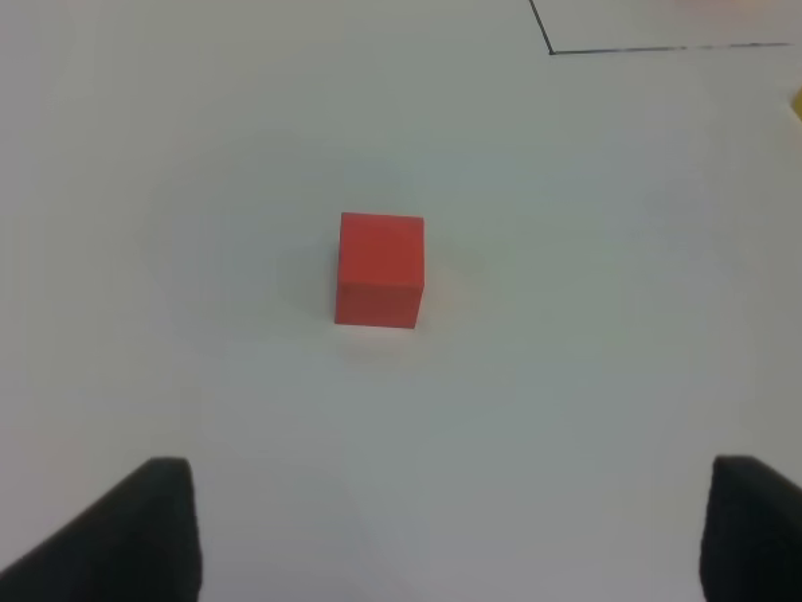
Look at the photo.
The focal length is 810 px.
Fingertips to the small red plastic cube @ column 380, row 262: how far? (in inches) about 10.1 in
